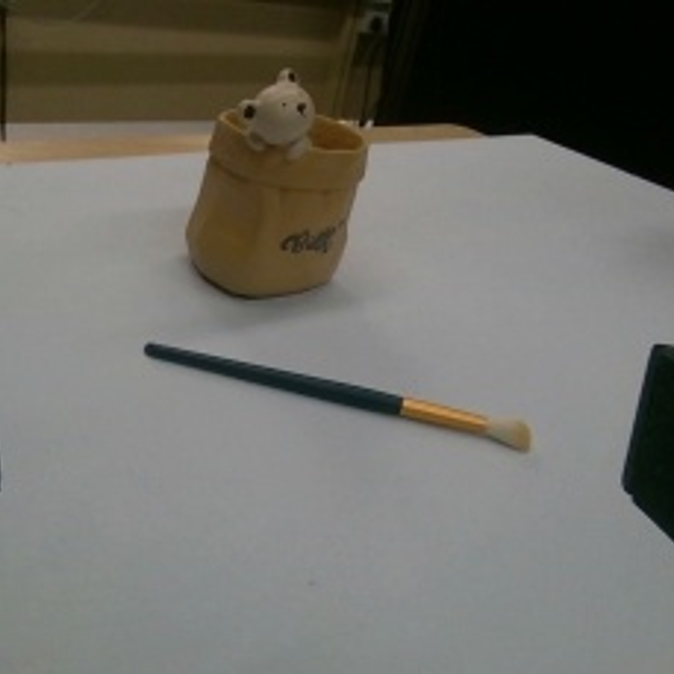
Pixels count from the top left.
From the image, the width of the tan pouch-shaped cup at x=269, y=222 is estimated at 7.4 centimetres.
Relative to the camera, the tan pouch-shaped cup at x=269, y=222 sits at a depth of 29.9 centimetres.
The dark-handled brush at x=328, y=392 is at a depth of 26.5 centimetres.
